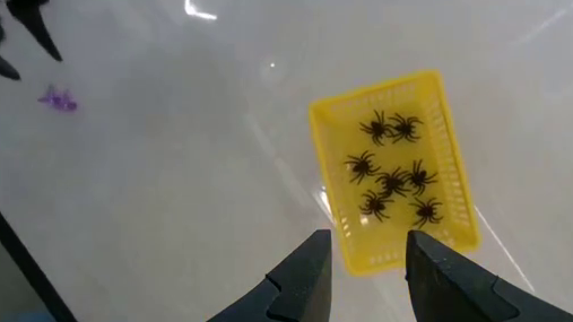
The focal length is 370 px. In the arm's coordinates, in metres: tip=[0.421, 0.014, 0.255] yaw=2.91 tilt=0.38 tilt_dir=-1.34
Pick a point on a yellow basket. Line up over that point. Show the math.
Yellow basket: pixel (361, 119)
Spot straight below the gripper: (398, 204)
Offset right in the picture ~ -0.037 m
Offset up in the picture ~ 0.082 m
Picture right, in the arm's axes = (cos(yaw), sin(yaw)) = (cos(2.91), sin(2.91)) = (-0.973, 0.230)
Picture up, in the arm's axes = (-sin(yaw), cos(yaw)) = (-0.230, -0.973)
Move = offset right * picture right + offset up * picture up = -0.037 * (-0.973, 0.230) + 0.082 * (-0.230, -0.973) = (0.017, -0.088) m
Goal = tip + move = (0.421, 0.014) + (0.017, -0.088) = (0.438, -0.074) m
Distance to move = sqrt(0.017**2 + (-0.088)**2) = 0.090 m
Lined up before moving (within 0.02 m)? 0.090 >= 0.02, so no
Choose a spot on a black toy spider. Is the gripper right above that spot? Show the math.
Black toy spider: pixel (361, 163)
Spot straight below the gripper: (398, 204)
Offset right in the picture ~ -0.037 m
Offset up in the picture ~ 0.040 m
Picture right, in the arm's axes = (cos(yaw), sin(yaw)) = (cos(2.91), sin(2.91)) = (-0.973, 0.230)
Picture up, in the arm's axes = (-sin(yaw), cos(yaw)) = (-0.230, -0.973)
Move = offset right * picture right + offset up * picture up = -0.037 * (-0.973, 0.230) + 0.040 * (-0.230, -0.973) = (0.027, -0.047) m
Goal = tip + move = (0.421, 0.014) + (0.027, -0.047) = (0.448, -0.033) m
Distance to move = sqrt(0.027**2 + (-0.047)**2) = 0.054 m
Lined up (within 0.02 m)? 0.054 >= 0.02, so no
